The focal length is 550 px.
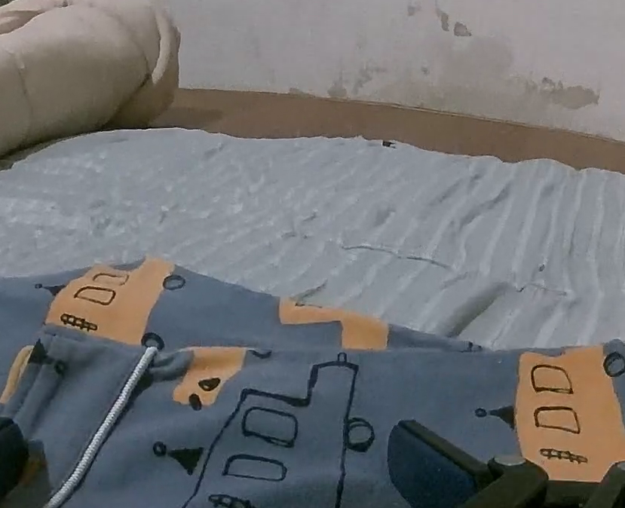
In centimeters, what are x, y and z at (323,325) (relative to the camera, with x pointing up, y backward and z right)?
(-2.7, -21.3, 0.5)

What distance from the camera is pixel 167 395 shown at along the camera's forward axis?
0.160 meters

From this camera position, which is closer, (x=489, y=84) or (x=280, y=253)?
(x=280, y=253)

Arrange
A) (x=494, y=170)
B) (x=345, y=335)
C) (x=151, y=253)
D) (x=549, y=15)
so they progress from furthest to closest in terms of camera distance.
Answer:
1. (x=549, y=15)
2. (x=494, y=170)
3. (x=151, y=253)
4. (x=345, y=335)

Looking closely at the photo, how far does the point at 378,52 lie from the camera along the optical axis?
137.6 cm

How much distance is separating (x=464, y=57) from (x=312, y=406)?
4.217 ft

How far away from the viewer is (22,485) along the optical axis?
12.4 cm

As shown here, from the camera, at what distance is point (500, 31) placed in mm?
1210

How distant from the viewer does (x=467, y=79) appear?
129.4cm

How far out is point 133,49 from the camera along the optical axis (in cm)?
82.8

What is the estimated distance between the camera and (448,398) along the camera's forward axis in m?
0.172

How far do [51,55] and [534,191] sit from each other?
0.587 meters

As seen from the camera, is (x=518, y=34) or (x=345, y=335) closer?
(x=345, y=335)

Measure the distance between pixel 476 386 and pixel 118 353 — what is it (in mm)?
116

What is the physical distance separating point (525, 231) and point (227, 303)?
22.5 cm

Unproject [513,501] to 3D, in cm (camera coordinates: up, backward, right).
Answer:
(-3.7, -7.8, 3.3)

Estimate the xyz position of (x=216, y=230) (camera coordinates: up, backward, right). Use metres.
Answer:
(0.015, -0.357, -0.061)

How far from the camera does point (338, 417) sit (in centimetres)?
16.0

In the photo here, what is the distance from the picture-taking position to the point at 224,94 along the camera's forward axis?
4.908 ft

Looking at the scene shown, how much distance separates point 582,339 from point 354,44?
1297mm

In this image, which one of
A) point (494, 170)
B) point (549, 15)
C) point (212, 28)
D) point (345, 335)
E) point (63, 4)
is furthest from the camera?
point (212, 28)

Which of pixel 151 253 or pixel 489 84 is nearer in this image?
pixel 151 253

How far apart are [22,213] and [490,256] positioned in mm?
337
